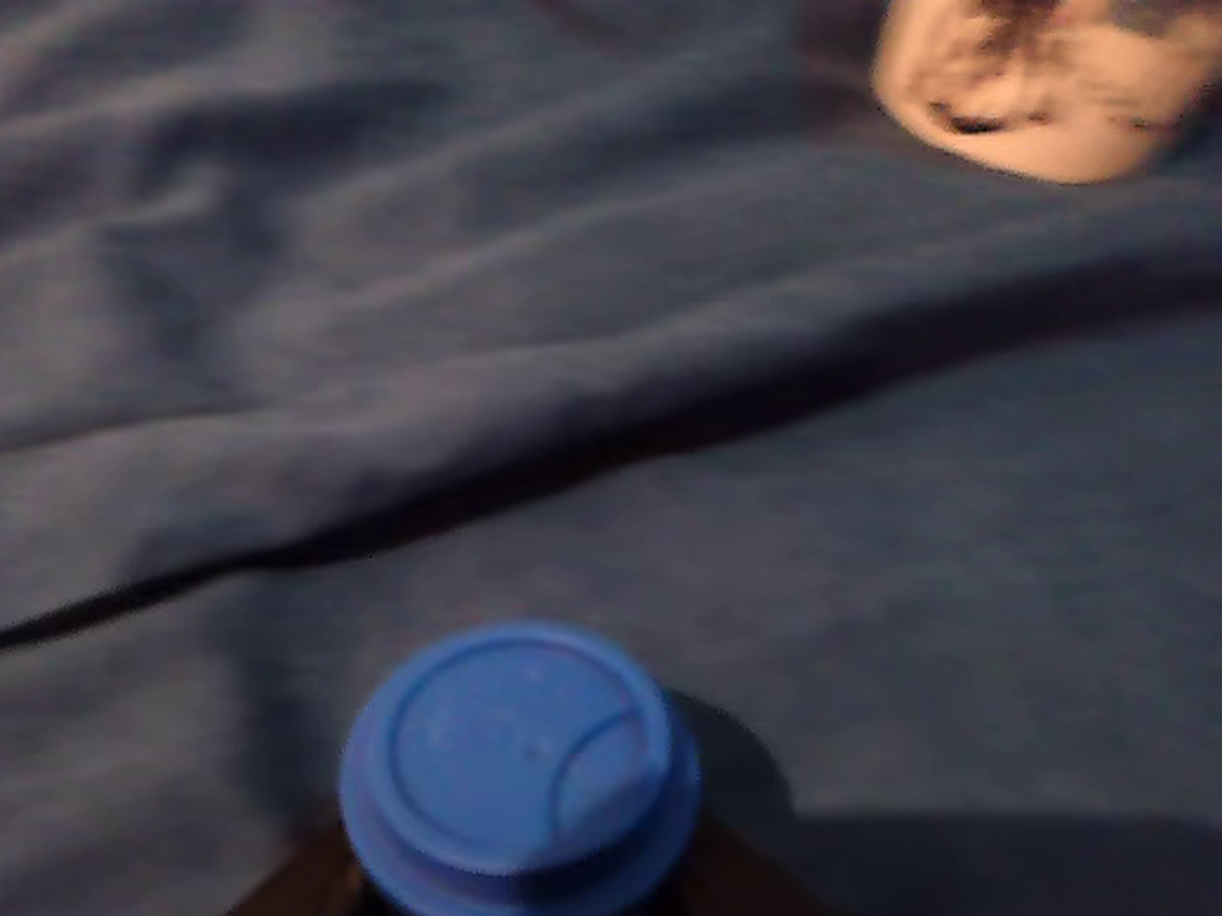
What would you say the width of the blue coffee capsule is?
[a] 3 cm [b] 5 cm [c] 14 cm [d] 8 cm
[a]
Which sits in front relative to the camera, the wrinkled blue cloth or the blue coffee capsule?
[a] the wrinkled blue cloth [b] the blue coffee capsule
[b]
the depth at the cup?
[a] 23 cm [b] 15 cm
[a]
